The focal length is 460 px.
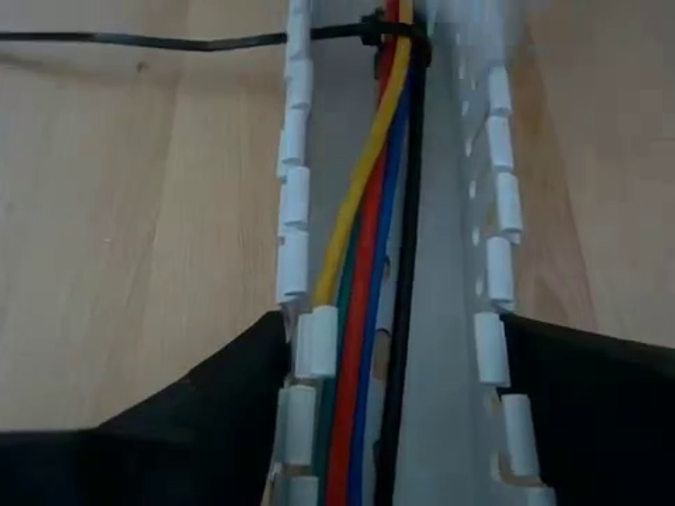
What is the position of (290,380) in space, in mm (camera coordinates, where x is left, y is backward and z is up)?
(10, -93, -26)

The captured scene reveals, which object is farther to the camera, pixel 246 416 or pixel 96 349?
pixel 96 349

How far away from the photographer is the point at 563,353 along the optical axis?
7.6 centimetres

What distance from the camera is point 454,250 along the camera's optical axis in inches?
5.03

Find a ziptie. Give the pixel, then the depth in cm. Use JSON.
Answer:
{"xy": [383, 33], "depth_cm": 14.4}

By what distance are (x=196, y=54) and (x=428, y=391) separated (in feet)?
0.454

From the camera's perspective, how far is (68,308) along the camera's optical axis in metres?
0.132

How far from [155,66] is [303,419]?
5.39 inches

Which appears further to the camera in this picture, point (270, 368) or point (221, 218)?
point (221, 218)

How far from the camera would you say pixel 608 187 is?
133 millimetres

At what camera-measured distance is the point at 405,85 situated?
0.460ft

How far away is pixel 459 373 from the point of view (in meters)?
0.116

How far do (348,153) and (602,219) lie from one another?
0.078 m

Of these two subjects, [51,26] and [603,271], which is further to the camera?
[51,26]

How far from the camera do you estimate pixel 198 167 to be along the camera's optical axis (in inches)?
5.75

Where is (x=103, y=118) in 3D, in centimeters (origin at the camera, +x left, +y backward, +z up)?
(7.9, -15.6, 4.6)

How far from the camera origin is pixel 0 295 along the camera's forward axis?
0.443ft

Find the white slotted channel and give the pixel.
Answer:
(495,267)

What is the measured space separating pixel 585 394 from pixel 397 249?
0.066 m
